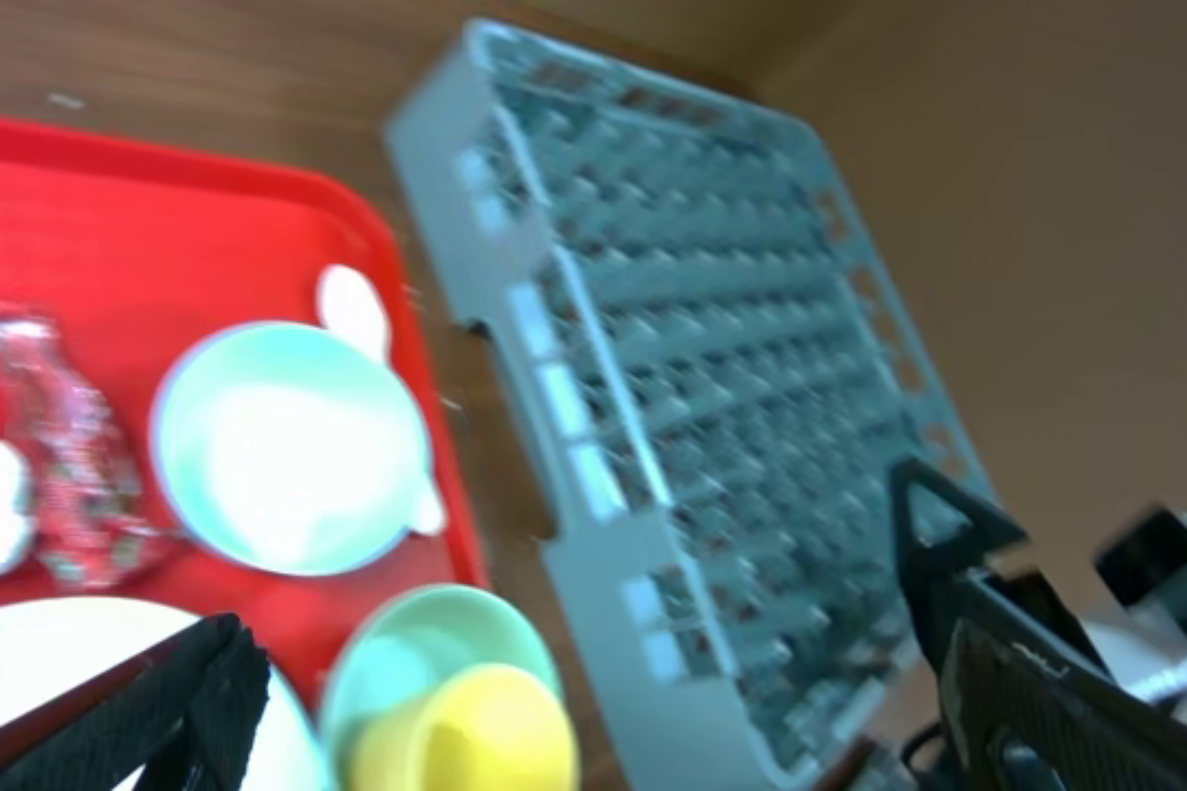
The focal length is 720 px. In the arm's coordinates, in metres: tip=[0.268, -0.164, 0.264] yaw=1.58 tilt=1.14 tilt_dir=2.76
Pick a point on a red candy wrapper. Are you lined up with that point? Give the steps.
Red candy wrapper: at (97, 541)
Where the gripper would land if it went straight down: (150, 755)
Gap right in the image: about -0.042 m
Gap up in the image: about 0.072 m
Image right, in the arm's axes = (cos(yaw), sin(yaw)) = (cos(1.58), sin(1.58)) = (-0.009, 1.000)
Image up, in the arm's axes = (-sin(yaw), cos(yaw)) = (-1.000, -0.009)
Move = gap right * image right + gap up * image up = -0.042 * (-0.009, 1.000) + 0.072 * (-1.000, -0.009) = (-0.072, -0.043) m
Goal = tip + move = (0.268, -0.164) + (-0.072, -0.043) = (0.196, -0.207) m
Distance to move = sqrt((-0.072)^2 + (-0.043)^2) = 0.084 m
Lined up (within 0.02 m)? 0.084 >= 0.02, so no
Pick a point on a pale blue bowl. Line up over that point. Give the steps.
Pale blue bowl: at (273, 352)
Where the gripper would land if it went straight down: (150, 755)
Gap right in the image: about -0.003 m
Gap up in the image: about 0.171 m
Image right, in the arm's axes = (cos(yaw), sin(yaw)) = (cos(1.58), sin(1.58)) = (-0.009, 1.000)
Image up, in the arm's axes = (-sin(yaw), cos(yaw)) = (-1.000, -0.009)
Move = gap right * image right + gap up * image up = -0.003 * (-0.009, 1.000) + 0.171 * (-1.000, -0.009) = (-0.171, -0.005) m
Goal = tip + move = (0.268, -0.164) + (-0.171, -0.005) = (0.097, -0.169) m
Distance to move = sqrt((-0.171)^2 + (-0.005)^2) = 0.171 m
Lined up already (within 0.02 m)? 0.171 >= 0.02, so no
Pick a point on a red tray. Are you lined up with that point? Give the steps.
Red tray: at (165, 242)
Where the gripper would land if it went straight down: (150, 755)
Gap right in the image: about -0.061 m, after correcting for the viewing angle (in raw pixels, the point is right of the landing spot)
Gap up in the image: about 0.232 m
Image right, in the arm's axes = (cos(yaw), sin(yaw)) = (cos(1.58), sin(1.58)) = (-0.009, 1.000)
Image up, in the arm's axes = (-sin(yaw), cos(yaw)) = (-1.000, -0.009)
Move = gap right * image right + gap up * image up = -0.061 * (-0.009, 1.000) + 0.232 * (-1.000, -0.009) = (-0.231, -0.063) m
Goal = tip + move = (0.268, -0.164) + (-0.231, -0.063) = (0.037, -0.227) m
Distance to move = sqrt((-0.231)^2 + (-0.063)^2) = 0.239 m
Lined up (within 0.02 m)? 0.239 >= 0.02, so no
